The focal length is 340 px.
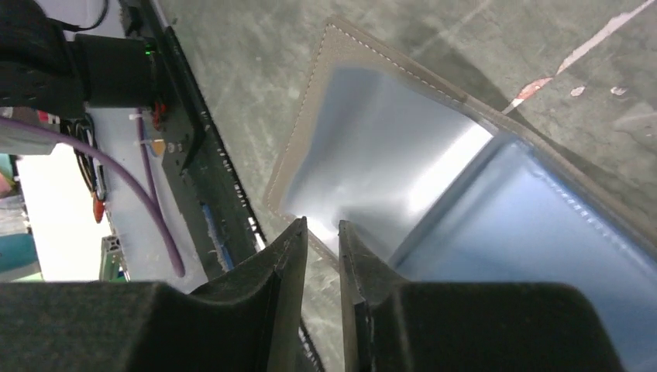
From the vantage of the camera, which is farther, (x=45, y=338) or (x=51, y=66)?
(x=51, y=66)

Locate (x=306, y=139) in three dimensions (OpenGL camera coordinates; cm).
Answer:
(-1.5, 2.4, -17.8)

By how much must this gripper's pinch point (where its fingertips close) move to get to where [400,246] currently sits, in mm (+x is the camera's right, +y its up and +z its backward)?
(34, -8, 6)

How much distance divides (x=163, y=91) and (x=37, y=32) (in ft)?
0.304

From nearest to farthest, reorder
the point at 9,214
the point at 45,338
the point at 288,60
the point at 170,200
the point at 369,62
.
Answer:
the point at 45,338, the point at 369,62, the point at 288,60, the point at 170,200, the point at 9,214

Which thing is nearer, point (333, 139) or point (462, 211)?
point (462, 211)

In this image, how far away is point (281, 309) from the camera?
8.8 centimetres

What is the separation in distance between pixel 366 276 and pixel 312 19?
0.459 feet

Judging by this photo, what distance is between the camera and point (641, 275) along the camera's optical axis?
8.7cm

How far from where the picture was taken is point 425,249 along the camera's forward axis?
0.135 metres

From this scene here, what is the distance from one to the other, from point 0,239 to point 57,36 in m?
2.719

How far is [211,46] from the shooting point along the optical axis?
0.256m

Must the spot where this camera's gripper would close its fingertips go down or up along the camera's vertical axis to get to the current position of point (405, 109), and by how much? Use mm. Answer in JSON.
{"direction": "up", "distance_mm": 48}

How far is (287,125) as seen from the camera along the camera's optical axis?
0.200 meters

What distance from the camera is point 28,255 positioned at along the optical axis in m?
2.172

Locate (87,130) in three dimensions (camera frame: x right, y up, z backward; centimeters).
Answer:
(-48.4, 10.6, -65.3)

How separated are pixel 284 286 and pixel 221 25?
21.7 centimetres

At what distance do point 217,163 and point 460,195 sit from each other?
0.211 metres

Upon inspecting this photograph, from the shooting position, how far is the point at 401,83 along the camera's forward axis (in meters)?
0.131

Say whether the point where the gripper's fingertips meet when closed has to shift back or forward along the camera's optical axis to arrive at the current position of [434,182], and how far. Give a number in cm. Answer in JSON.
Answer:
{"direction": "back", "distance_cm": 2.1}

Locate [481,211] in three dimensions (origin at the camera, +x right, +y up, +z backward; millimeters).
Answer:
(50, -9, -115)

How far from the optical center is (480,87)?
11.6 centimetres

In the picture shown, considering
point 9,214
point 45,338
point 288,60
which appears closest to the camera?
point 45,338

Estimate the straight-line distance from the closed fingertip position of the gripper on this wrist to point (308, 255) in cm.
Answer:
6.3

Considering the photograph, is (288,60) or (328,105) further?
(288,60)

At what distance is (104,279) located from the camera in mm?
721

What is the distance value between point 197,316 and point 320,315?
0.177 m
